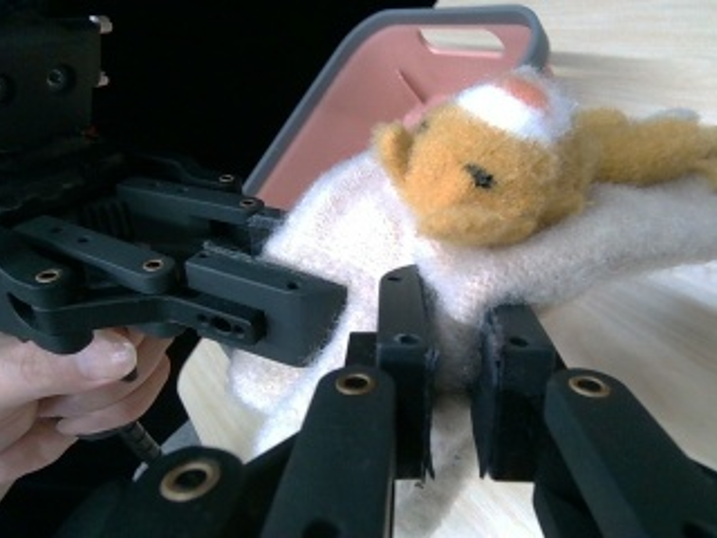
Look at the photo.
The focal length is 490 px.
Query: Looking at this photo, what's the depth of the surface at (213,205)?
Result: Roughly 162 mm.
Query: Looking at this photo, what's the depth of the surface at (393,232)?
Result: Roughly 112 mm.
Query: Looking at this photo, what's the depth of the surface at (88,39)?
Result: Roughly 163 mm.
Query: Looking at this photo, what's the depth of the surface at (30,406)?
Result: Roughly 169 mm.
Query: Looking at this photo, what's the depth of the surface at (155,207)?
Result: Roughly 167 mm.
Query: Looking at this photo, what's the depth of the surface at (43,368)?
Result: Roughly 149 mm.
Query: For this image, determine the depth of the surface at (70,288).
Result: Roughly 120 mm.
